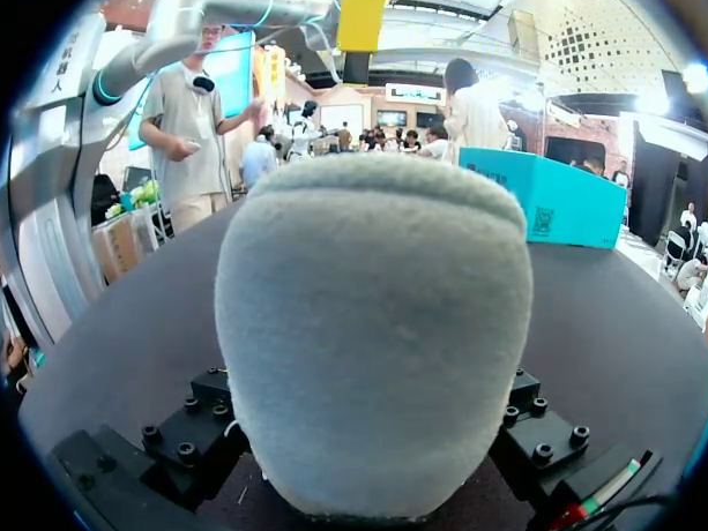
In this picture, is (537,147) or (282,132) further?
(537,147)

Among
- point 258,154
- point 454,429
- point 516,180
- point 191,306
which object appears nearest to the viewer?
point 454,429

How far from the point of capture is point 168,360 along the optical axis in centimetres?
13.8

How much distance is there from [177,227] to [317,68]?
662.6 cm

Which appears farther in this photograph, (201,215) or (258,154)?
(258,154)

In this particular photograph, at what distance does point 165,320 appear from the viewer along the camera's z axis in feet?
0.589

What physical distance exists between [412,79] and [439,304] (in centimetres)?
730.2

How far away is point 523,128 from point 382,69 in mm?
4034

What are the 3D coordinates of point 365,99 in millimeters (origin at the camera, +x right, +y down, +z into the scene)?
(249, -4436, 5411)

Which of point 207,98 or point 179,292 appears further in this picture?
point 207,98

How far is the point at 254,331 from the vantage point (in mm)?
45

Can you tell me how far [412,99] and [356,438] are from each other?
7.044 m

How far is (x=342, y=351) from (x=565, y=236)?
0.452 metres

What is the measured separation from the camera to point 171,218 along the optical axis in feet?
2.689

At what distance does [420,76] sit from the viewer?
496.9 centimetres

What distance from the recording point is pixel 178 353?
0.477 ft

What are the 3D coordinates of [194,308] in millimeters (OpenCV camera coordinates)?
(-156, 41, 197)

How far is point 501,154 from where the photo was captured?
0.351 meters

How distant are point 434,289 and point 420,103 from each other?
23.049ft

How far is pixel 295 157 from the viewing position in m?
2.994

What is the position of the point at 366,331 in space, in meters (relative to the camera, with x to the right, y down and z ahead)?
(0.002, 0.011, 0.041)

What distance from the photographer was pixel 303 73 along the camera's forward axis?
16.590 ft

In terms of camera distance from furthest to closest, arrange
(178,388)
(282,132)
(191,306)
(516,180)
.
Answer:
(282,132) → (516,180) → (191,306) → (178,388)
